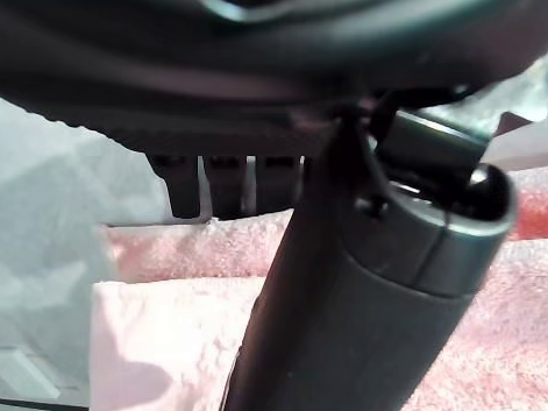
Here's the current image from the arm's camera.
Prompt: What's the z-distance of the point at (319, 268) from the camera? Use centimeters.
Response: 6 cm

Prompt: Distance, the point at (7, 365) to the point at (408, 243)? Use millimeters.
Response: 502 mm

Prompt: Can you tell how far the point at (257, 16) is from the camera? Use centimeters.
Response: 5 cm

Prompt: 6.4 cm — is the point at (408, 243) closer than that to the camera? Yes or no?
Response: yes

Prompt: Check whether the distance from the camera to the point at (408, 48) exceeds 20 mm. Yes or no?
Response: yes

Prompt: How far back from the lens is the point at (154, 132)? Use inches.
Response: 3 in

